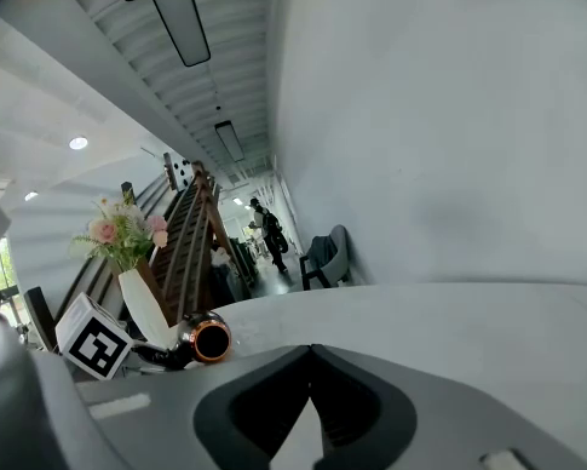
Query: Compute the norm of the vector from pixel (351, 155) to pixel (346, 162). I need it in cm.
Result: Approximately 6.6 cm.
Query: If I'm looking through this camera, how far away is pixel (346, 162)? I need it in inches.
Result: Looks like 32.7 in.
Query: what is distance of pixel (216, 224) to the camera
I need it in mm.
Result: The camera is 2790 mm from pixel (216, 224).
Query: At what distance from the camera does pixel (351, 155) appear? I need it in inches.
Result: 30.1 in or so.
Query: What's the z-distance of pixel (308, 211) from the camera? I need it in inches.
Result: It's roughly 81.9 in from the lens.
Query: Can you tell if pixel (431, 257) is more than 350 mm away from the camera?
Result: yes
